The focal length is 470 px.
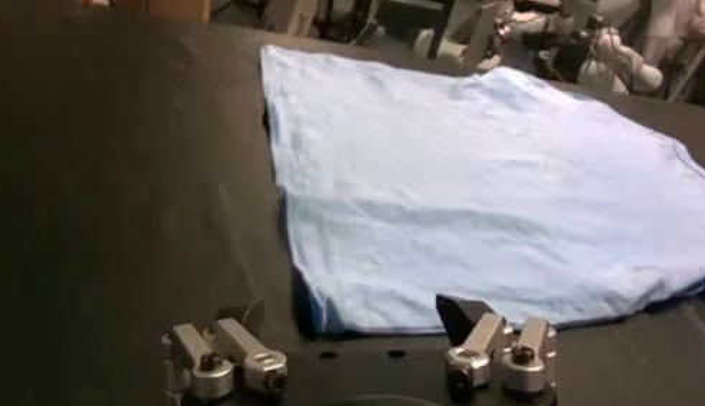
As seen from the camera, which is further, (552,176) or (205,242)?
(552,176)

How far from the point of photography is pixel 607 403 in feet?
0.876

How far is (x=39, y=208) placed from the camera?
0.277m

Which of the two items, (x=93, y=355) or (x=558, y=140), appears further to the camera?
(x=558, y=140)

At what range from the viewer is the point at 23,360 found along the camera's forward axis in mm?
204

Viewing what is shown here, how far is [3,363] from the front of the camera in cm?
20.0

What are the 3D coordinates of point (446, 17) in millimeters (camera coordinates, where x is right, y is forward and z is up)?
(489, 2442, 963)

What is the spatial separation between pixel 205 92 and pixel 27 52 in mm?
168

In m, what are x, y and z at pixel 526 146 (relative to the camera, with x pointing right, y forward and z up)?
(0.195, 0.533, 0.064)

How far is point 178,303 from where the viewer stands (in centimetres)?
24.9

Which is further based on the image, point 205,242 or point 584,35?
point 584,35

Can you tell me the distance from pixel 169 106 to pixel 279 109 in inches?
4.01

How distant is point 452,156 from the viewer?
466mm

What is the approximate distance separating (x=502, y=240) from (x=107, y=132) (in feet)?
1.045

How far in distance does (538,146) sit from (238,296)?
41.0cm

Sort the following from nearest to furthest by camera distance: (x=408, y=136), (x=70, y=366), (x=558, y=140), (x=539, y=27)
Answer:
(x=70, y=366) → (x=408, y=136) → (x=558, y=140) → (x=539, y=27)

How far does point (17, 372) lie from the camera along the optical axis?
199mm

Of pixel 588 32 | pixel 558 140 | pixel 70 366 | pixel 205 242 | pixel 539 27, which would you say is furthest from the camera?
pixel 539 27

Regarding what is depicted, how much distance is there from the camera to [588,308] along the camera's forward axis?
324mm

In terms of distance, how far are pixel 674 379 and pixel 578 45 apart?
158.0 cm

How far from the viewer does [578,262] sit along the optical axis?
372mm

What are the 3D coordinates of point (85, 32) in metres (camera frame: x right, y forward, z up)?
(-0.289, 0.489, 0.184)

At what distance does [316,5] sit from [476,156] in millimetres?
2236
